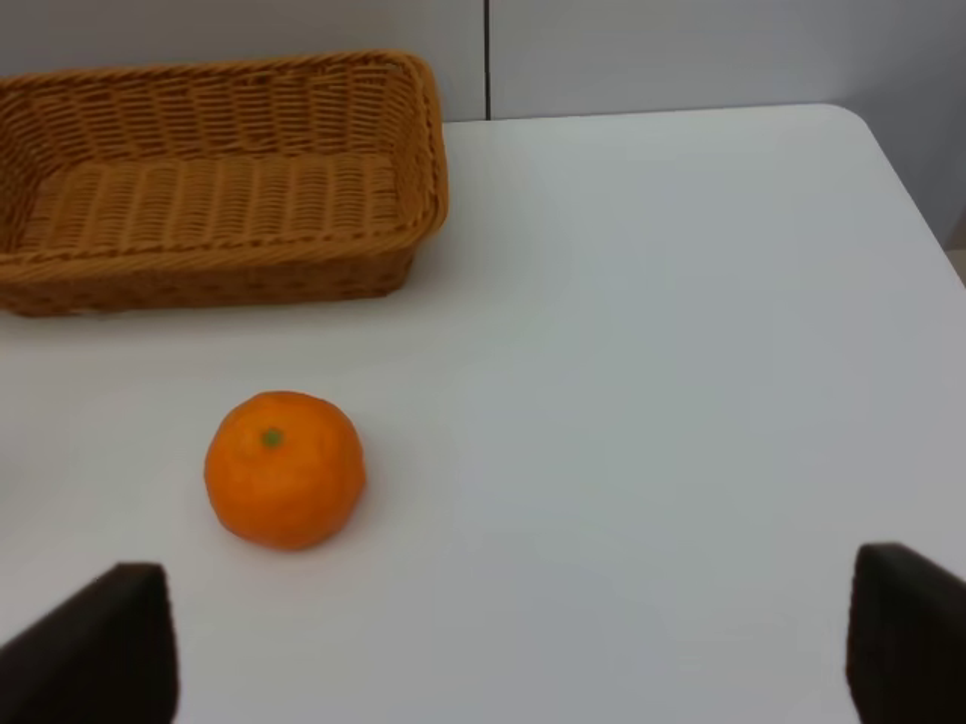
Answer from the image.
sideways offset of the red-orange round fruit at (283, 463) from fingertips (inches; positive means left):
4
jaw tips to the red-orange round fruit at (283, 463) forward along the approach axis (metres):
0.27
